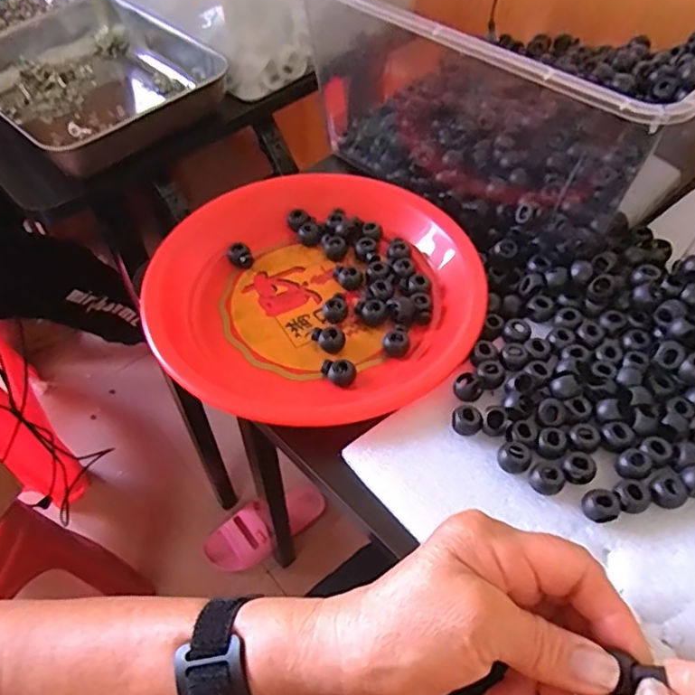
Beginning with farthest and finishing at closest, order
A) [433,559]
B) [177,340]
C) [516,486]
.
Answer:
[177,340]
[516,486]
[433,559]

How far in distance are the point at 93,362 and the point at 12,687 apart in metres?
1.14

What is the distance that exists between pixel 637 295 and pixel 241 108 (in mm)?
407

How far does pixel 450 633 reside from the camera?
0.22 m

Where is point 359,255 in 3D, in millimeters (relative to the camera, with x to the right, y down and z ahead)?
(8, -68, 448)

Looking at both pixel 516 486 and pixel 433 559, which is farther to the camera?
pixel 516 486

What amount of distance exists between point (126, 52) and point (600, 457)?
0.67m

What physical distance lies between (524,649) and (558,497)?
114 millimetres

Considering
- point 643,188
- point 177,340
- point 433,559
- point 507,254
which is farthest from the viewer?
point 643,188

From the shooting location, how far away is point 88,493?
1096 millimetres

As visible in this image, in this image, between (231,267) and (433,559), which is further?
(231,267)

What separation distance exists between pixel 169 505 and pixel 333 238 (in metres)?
0.86

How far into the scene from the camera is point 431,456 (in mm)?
338

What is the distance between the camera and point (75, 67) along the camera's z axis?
2.114 ft

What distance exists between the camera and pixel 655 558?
1.003 ft

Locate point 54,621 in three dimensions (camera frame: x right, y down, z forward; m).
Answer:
(-0.155, 0.145, 0.285)

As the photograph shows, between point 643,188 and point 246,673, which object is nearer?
point 246,673

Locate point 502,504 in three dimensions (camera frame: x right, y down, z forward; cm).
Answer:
(8.5, 8.7, 32.2)

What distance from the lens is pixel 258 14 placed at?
59.2cm

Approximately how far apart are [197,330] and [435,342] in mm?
161

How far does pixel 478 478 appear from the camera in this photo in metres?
0.33

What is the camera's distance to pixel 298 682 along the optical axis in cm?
24.0

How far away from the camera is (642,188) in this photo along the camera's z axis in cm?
48.3
